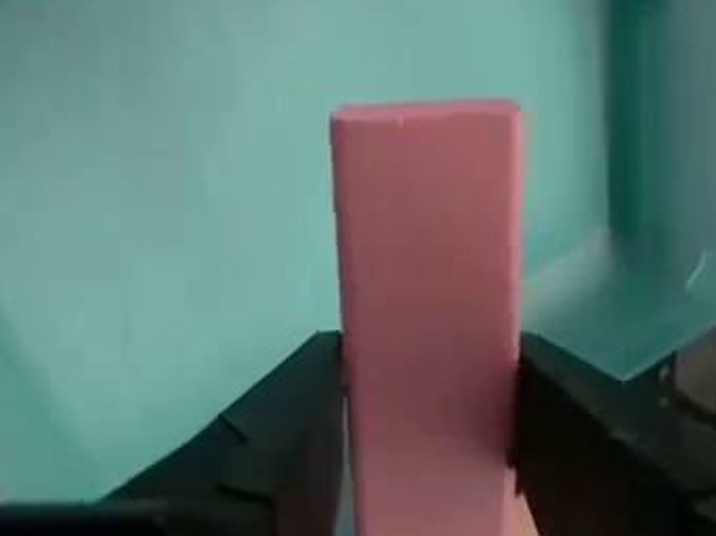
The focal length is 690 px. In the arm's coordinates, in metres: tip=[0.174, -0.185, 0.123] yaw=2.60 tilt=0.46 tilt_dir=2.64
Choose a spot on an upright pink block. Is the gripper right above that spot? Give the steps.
Upright pink block: pixel (425, 331)
Where the gripper would land: (415, 371)
Error right in the picture ~ -0.005 m
Error up in the picture ~ 0.014 m
Picture right, in the arm's axes = (cos(yaw), sin(yaw)) = (cos(2.60), sin(2.60)) = (-0.857, 0.516)
Picture up, in the arm's axes = (-sin(yaw), cos(yaw)) = (-0.516, -0.857)
Move = error right * picture right + error up * picture up = -0.005 * (-0.857, 0.516) + 0.014 * (-0.516, -0.857) = (-0.003, -0.015) m
Target = tip + move = (0.174, -0.185) + (-0.003, -0.015) = (0.171, -0.200) m
Distance to move = sqrt((-0.003)**2 + (-0.015)**2) = 0.015 m
Lined up (within 0.02 m)? 0.015 < 0.02, so yes
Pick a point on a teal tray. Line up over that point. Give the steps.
Teal tray: pixel (101, 236)
Where the gripper would land: (415, 371)
Error right in the picture ~ -0.032 m
Error up in the picture ~ -0.010 m, ignoring height (the point only appears above the landing spot because of the viewpoint)
Picture right, in the arm's axes = (cos(yaw), sin(yaw)) = (cos(2.60), sin(2.60)) = (-0.857, 0.516)
Picture up, in the arm's axes = (-sin(yaw), cos(yaw)) = (-0.516, -0.857)
Move = error right * picture right + error up * picture up = -0.032 * (-0.857, 0.516) + (-0.010) * (-0.516, -0.857) = (0.033, -0.008) m
Target = tip + move = (0.174, -0.185) + (0.033, -0.008) = (0.207, -0.193) m
Distance to move = sqrt(0.033**2 + (-0.008)**2) = 0.034 m
Lined up to begin with (within 0.02 m)? 0.034 >= 0.02, so no
